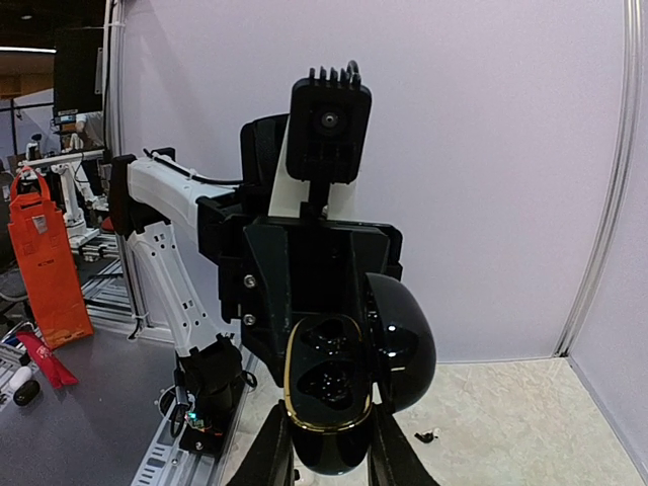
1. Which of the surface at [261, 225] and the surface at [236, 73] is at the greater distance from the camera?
surface at [236, 73]
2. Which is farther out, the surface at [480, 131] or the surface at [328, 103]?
surface at [480, 131]
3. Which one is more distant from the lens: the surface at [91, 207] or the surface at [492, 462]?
surface at [91, 207]
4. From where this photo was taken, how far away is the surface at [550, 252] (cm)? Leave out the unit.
62.0
